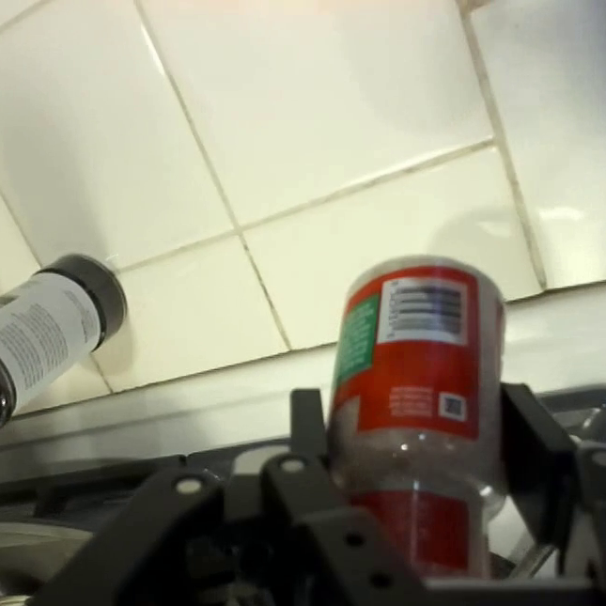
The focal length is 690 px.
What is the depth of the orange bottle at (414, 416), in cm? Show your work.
Physical size ≈ 3.7 cm
Edge pixels: (329, 418), (500, 415)
Size in the image = √((500 − 329)² + (418 − 415)²) = 171 px
Depth = focal length × physical size / size in the image = 690 × 3.7 / 171 = 14.9 cm
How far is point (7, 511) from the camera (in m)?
0.448
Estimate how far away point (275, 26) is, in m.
0.253
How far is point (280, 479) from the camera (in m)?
0.120
